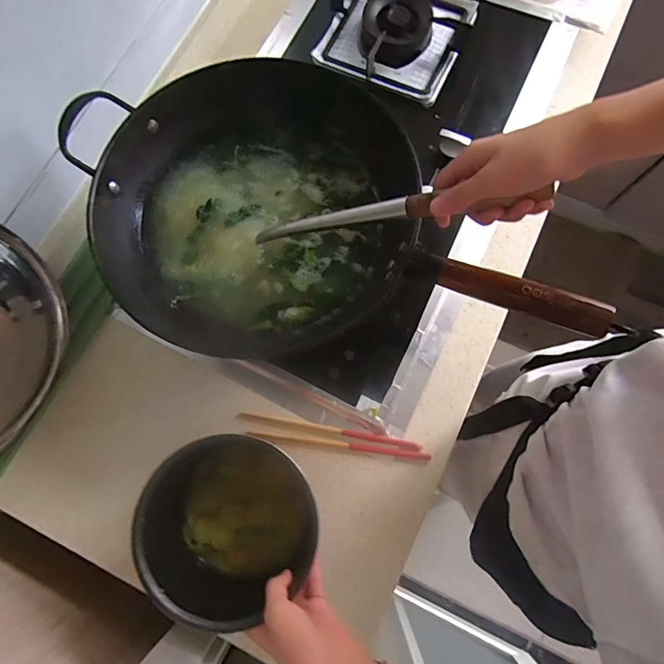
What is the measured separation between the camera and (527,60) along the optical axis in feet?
2.22

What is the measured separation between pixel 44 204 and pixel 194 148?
0.648 ft

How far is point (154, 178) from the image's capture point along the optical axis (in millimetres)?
524

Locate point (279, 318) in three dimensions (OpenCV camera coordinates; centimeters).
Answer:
(-6.0, -1.6, 48.4)

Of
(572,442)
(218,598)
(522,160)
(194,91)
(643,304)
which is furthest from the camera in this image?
(643,304)

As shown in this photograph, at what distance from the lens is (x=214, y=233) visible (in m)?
0.50

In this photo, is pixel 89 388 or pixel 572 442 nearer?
pixel 572 442

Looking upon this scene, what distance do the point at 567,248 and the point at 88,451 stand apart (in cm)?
143.4

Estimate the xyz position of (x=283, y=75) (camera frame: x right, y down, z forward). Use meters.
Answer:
(-0.057, -0.303, 0.499)

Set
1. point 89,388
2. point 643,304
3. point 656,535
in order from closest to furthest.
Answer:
point 656,535 → point 89,388 → point 643,304

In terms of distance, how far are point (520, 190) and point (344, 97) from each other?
0.902 ft

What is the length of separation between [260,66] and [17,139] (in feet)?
0.97

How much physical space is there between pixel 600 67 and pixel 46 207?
0.92m

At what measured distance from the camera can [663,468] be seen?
283 millimetres

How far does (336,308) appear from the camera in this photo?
1.573 feet

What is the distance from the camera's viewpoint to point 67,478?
55.3 centimetres

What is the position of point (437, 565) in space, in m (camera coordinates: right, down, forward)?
(0.301, 0.665, 1.204)

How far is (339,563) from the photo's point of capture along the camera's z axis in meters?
0.51

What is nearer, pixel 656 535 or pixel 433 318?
pixel 656 535

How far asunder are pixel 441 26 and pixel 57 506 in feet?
2.86

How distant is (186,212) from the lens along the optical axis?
1.682 ft

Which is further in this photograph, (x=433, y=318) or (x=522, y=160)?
(x=433, y=318)

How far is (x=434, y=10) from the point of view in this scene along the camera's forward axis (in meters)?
0.66
